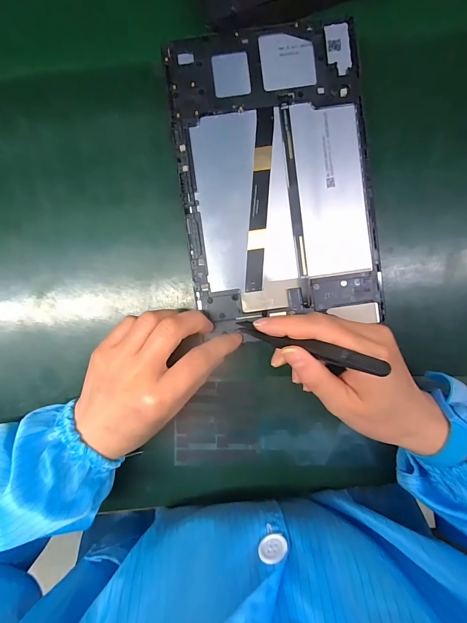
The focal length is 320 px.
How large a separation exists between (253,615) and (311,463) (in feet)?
0.483

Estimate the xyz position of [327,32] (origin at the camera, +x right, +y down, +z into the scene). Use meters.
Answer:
(0.073, -0.217, 0.250)

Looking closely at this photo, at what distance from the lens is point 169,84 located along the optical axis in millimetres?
253

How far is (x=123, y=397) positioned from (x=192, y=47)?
0.888 feet

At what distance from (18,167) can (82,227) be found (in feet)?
0.245

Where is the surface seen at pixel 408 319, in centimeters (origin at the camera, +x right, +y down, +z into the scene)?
(15.9, 0.7, 29.2)

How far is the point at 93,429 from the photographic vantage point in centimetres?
23.5

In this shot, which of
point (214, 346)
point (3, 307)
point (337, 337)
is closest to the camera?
point (337, 337)

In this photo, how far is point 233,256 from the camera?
26.2 centimetres

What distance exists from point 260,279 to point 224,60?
0.173m

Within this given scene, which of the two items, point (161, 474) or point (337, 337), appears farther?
point (161, 474)

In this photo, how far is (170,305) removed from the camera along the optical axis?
11.33 inches

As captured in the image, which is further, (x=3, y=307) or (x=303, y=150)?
(x=3, y=307)

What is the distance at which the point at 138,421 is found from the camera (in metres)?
0.220

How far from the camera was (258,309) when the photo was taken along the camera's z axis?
0.264m

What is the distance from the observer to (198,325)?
23.4cm

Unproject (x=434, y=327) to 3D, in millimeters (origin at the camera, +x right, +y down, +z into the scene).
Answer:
(182, 15, 292)

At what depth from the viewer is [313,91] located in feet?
0.832

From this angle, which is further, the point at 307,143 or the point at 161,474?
the point at 161,474

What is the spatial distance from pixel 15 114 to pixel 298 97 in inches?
9.47

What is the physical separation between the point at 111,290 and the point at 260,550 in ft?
0.763

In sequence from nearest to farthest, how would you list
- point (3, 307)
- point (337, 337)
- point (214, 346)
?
1. point (337, 337)
2. point (214, 346)
3. point (3, 307)

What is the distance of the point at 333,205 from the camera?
10.28 inches
